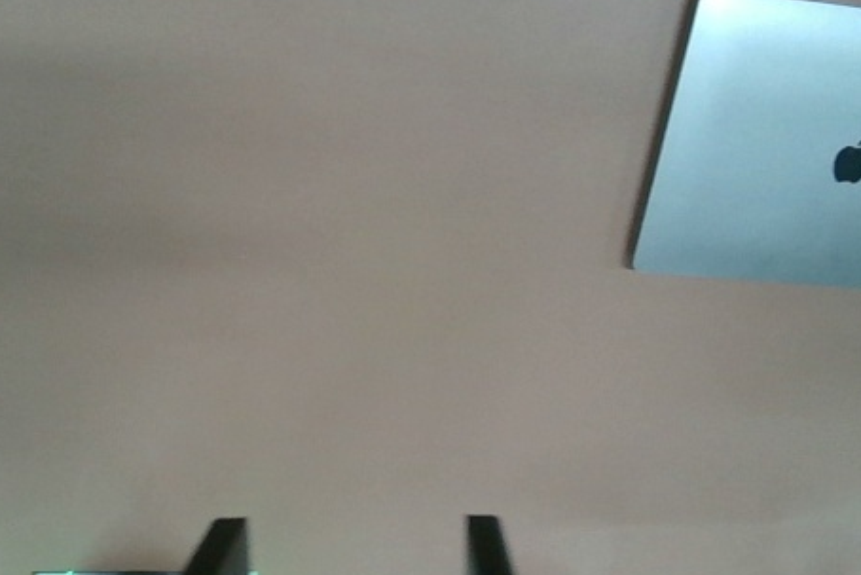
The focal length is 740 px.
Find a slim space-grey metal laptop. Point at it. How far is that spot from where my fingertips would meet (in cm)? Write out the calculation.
Where the fingertips would meet: at (358, 553), depth ≈ 16.4 cm
Slim space-grey metal laptop: at (835, 143), depth ≈ 55.1 cm
Ahead = object depth − fingertip depth = 55.1 − 16.4 = 38.7 cm
Right of the fingertips ≈ 33.6 cm
Down from the fingertips ≈ -16.2 cm
Straight-line distance = √(ahead² + right² + down²) = √(38.7² + 33.6² + (-16.2)²) = 53.8 cm
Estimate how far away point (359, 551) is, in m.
0.676
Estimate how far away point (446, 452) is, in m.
0.639
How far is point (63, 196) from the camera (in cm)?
51.2
